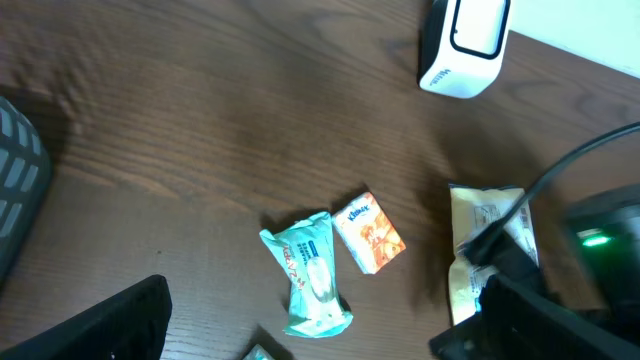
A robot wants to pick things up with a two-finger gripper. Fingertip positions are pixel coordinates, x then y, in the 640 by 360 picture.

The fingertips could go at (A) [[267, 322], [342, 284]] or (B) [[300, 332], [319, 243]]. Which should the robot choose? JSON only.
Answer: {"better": "A", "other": "finger_hits_object"}

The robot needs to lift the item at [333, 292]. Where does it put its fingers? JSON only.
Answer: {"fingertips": [[310, 201], [340, 273]]}

